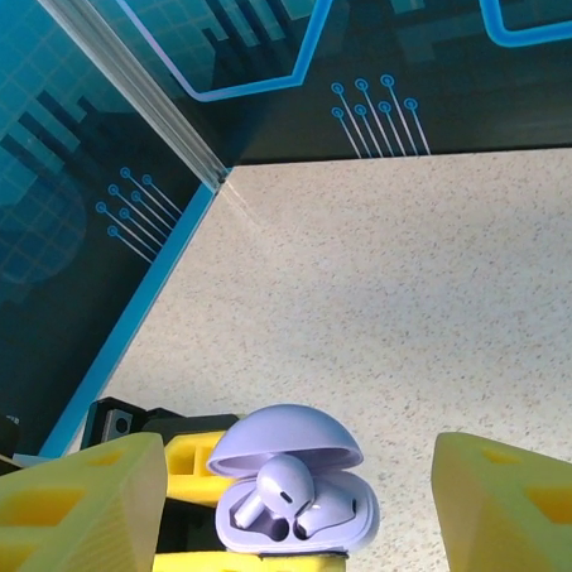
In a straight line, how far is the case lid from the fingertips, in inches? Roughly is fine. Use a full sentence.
The gap from the gripper tips to the case lid is around 2 in.
